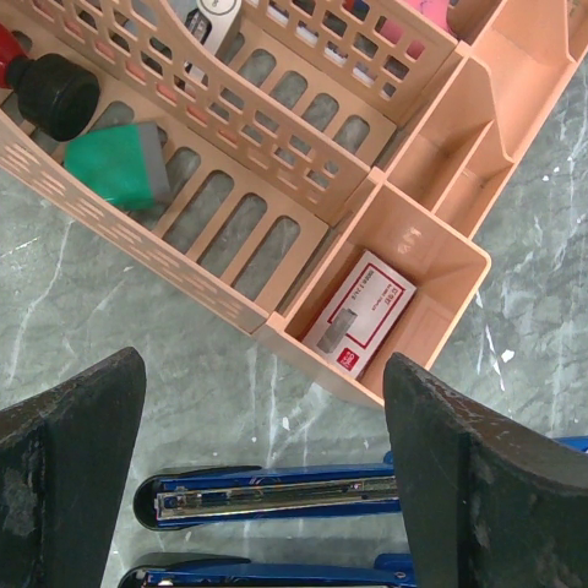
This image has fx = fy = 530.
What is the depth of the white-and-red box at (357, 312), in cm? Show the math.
True size ≈ 3.7 cm
Opposite edges: (333, 295), (386, 333)
Apparent size = √((386 - 333)² + (333 - 295)²) = 65 px
Distance from the camera = focal length · true size / apparent size = 530 · 3.7 / 65 = 30.2 cm
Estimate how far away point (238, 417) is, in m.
0.300
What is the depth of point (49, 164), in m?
0.207
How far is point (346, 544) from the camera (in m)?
0.299
